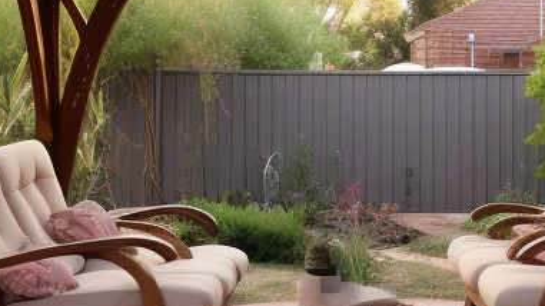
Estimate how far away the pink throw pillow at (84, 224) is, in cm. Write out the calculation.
Edge pixels: (47, 227), (114, 219)
Physical size ≈ 28.5 cm
Apparent size = √((114 − 47)² + (227 − 219)²) = 67 px
Focal length ≈ 1330 px
Depth = focal length × physical size ÷ apparent size = 1330 × 28.5 ÷ 67 = 565.7 cm
